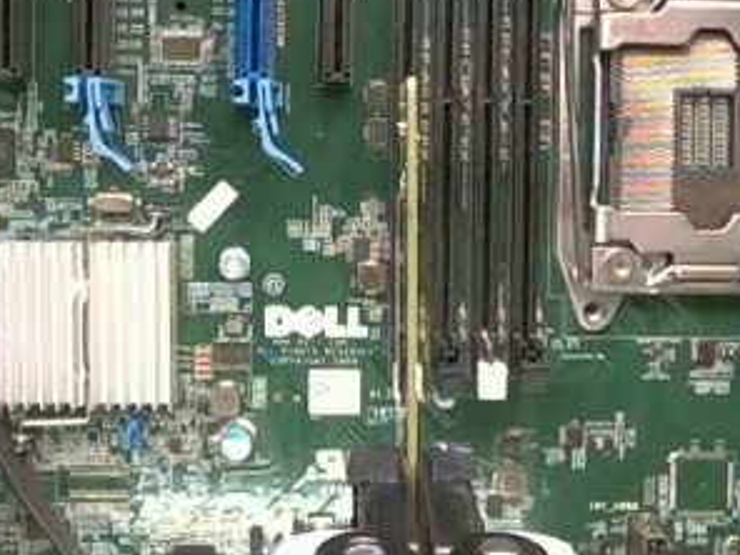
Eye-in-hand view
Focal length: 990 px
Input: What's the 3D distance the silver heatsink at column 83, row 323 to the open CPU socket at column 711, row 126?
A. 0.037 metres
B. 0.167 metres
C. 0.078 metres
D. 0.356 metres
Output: B. 0.167 metres
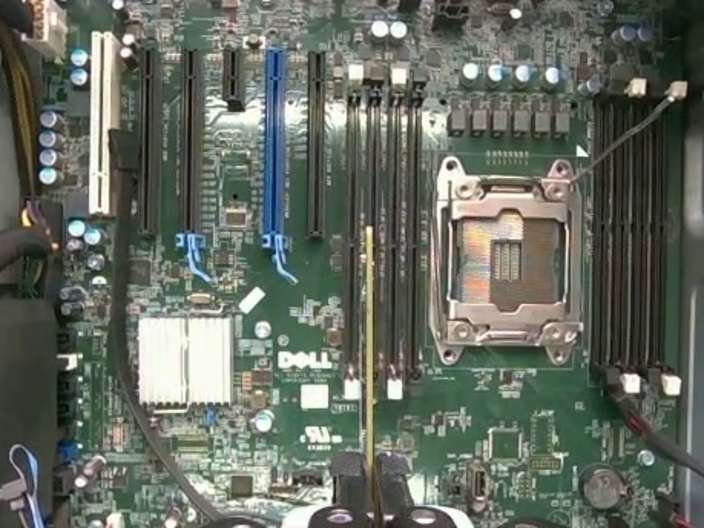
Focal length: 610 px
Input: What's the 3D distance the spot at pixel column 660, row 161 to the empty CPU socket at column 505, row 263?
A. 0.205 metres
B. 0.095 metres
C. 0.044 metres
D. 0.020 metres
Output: B. 0.095 metres
